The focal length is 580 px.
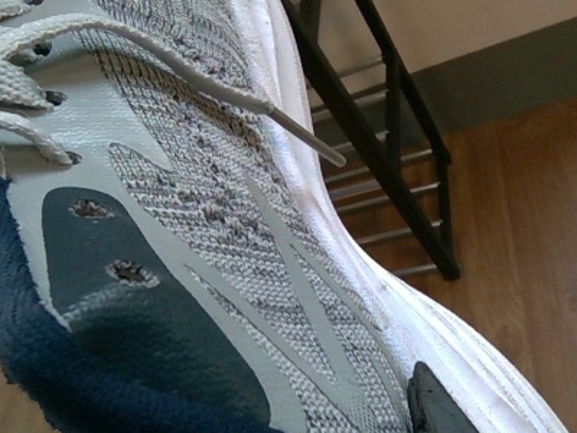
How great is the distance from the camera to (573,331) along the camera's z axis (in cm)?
54.0

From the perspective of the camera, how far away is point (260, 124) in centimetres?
12.9

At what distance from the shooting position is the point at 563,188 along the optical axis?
62.3 centimetres

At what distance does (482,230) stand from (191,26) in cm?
57.3

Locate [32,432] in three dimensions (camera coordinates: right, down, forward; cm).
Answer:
(-36.9, 31.3, 85.3)

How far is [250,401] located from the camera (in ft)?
0.209

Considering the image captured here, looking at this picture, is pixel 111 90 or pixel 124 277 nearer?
pixel 124 277

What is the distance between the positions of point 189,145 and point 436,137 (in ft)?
2.198

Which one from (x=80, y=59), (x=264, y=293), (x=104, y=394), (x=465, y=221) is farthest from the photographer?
(x=465, y=221)

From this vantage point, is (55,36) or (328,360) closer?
(328,360)

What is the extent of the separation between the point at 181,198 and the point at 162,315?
27 millimetres

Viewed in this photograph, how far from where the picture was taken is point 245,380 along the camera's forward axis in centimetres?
6.5

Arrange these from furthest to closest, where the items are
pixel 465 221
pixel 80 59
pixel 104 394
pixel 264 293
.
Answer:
1. pixel 465 221
2. pixel 80 59
3. pixel 264 293
4. pixel 104 394

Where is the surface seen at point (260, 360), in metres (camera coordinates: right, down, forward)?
(-0.003, 0.017, 0.070)

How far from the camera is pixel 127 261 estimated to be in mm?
70

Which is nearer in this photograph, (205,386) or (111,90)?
(205,386)

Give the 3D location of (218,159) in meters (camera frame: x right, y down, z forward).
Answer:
(-0.012, -0.010, 0.102)

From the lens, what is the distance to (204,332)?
2.61 inches

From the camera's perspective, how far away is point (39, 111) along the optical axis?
0.092 meters

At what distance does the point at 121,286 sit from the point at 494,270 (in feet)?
1.982

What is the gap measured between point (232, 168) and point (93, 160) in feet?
0.081

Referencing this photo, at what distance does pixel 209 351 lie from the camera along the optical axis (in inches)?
2.55

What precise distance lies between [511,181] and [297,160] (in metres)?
0.588
